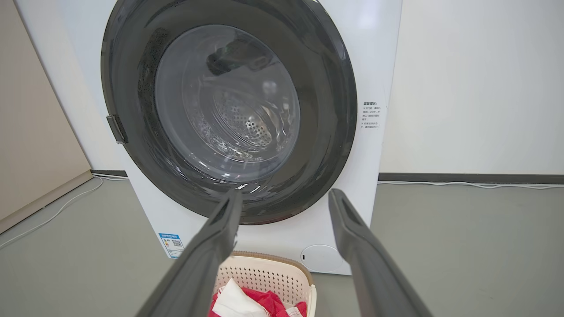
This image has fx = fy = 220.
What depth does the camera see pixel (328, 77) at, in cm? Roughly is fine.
32

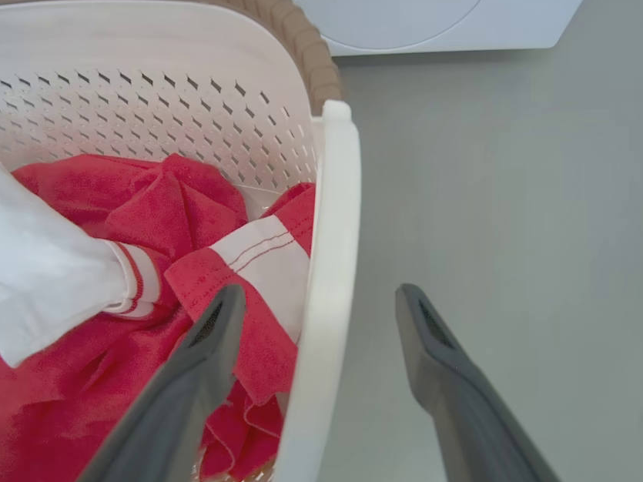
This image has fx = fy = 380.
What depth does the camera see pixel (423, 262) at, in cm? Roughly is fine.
24

